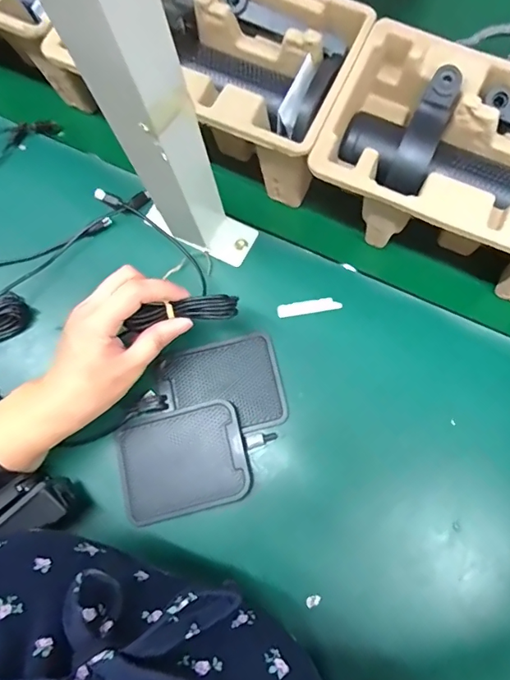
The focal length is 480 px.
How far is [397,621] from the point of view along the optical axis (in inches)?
15.80

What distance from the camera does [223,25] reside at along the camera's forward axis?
1.259 ft

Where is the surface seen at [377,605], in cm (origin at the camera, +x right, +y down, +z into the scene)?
(10.7, 22.9, 41.0)

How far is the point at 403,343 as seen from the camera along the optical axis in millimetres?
434

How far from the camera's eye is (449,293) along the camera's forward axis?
0.45m

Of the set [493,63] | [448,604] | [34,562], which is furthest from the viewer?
[448,604]

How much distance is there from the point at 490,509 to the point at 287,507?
0.595 ft

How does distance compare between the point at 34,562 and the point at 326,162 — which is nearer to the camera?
the point at 34,562

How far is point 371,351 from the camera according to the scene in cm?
43.8

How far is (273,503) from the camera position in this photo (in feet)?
1.44

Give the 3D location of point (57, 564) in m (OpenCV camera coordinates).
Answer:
(-0.104, 0.119, 0.268)

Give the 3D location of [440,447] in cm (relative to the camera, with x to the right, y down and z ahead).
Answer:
(17.5, 10.1, 43.5)

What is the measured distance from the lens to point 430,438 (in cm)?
43.9

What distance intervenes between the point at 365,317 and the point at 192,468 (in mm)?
198

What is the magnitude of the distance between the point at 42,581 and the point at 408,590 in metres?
0.30

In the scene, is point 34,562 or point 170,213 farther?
point 170,213

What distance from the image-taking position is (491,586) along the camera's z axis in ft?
1.28

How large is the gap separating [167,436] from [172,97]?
0.25 metres

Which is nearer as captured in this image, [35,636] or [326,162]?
[35,636]

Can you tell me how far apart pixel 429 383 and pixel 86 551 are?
31.1 cm

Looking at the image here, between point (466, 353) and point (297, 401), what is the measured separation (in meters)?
0.16

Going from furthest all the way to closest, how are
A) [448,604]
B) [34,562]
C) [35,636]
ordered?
1. [448,604]
2. [34,562]
3. [35,636]

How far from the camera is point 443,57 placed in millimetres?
350
